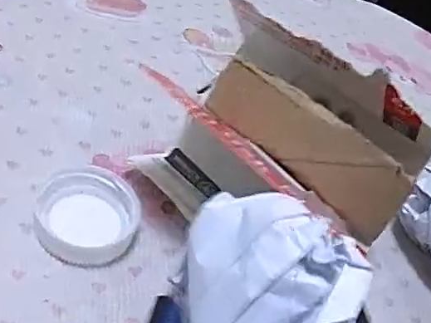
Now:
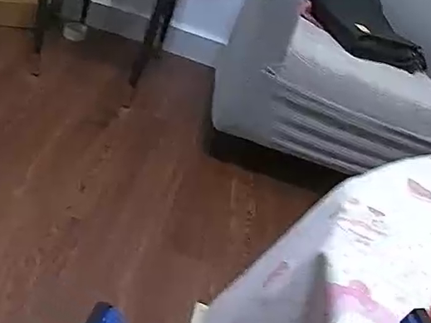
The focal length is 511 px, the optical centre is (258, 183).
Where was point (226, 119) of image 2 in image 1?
out of view
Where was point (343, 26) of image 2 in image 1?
out of view
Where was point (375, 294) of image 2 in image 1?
out of view
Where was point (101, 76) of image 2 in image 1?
out of view
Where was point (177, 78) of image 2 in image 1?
out of view
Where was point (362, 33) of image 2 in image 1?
out of view
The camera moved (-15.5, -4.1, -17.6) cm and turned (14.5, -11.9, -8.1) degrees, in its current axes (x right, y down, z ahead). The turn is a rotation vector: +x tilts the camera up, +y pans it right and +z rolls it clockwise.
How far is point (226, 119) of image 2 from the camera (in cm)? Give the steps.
In image 1: out of view, so can't triangulate
Estimated depth ≈ 124.8 cm
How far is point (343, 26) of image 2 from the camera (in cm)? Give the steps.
In image 1: out of view, so can't triangulate
Estimated depth ≈ 130.6 cm
